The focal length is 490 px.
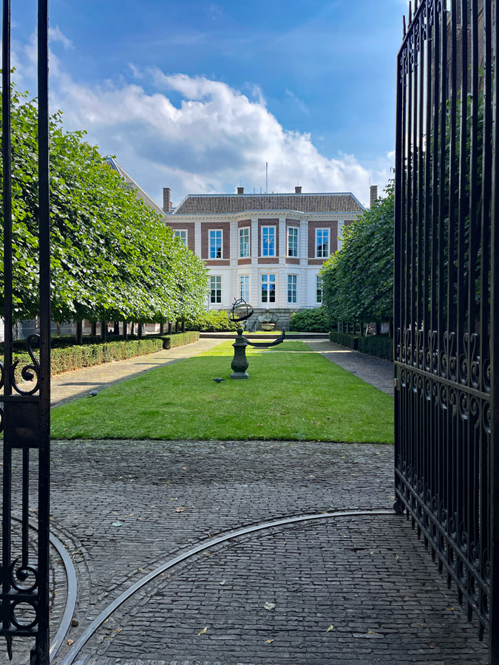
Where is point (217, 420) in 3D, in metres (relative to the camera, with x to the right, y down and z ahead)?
(-0.51, 1.43, 7.93)

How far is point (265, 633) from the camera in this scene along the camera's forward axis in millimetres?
2510

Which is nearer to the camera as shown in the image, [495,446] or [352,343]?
[495,446]

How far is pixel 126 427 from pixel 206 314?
102 ft

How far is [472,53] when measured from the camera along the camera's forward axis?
96.7 inches

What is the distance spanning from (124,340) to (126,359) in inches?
55.9

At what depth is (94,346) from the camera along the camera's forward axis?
56.0 feet

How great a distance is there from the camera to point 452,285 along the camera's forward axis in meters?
2.88

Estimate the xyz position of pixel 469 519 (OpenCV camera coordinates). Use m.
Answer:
(1.15, 0.97, 2.55)

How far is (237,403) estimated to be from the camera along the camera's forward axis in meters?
9.46

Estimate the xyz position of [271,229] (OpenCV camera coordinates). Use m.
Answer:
(2.03, -9.43, 44.78)

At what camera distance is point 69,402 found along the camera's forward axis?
970cm

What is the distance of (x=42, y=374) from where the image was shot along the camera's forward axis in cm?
228

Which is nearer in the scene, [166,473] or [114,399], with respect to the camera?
[166,473]

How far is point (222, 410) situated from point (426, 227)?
6059 millimetres

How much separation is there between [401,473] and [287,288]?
136 feet

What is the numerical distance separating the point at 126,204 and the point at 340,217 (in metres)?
31.9

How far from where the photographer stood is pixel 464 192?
2.64 metres

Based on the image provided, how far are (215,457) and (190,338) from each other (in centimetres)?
2614

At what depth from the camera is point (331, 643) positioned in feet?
8.02

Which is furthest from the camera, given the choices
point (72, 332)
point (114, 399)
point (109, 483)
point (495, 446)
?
point (72, 332)

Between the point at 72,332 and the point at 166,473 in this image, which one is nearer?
the point at 166,473

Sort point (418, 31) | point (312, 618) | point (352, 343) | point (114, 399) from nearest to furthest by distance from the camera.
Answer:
point (312, 618)
point (418, 31)
point (114, 399)
point (352, 343)
